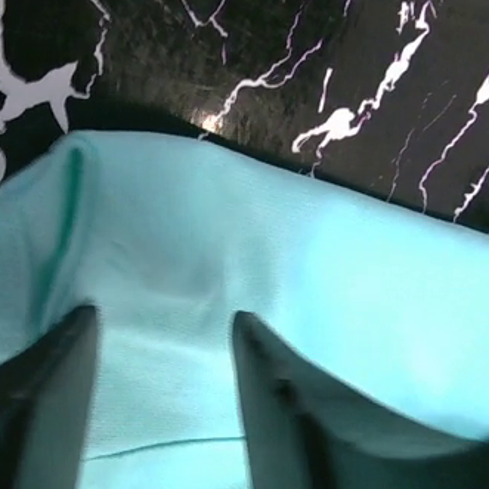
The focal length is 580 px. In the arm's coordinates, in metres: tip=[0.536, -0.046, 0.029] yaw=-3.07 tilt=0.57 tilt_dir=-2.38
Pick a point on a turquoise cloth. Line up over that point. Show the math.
Turquoise cloth: at (473, 333)
Where the gripper would land: (153, 310)
Offset right in the image ≈ 0.142 m
Offset up in the image ≈ -0.052 m
Image right, in the arm's axes = (cos(yaw), sin(yaw)) = (cos(-3.07), sin(-3.07)) = (-0.997, -0.072)
Image up, in the arm's axes = (-sin(yaw), cos(yaw)) = (0.072, -0.997)
Move = offset right × image right + offset up × image up = 0.142 × (-0.997, -0.072) + (-0.052) × (0.072, -0.997) = (-0.145, 0.042) m
Target = tip + move = (0.536, -0.046) + (-0.145, 0.042) = (0.391, -0.004) m
Length of the move = √((-0.145)² + 0.042²) = 0.151 m
Lined up before the move (within 0.02 m)? 0.151 ≥ 0.02, so no
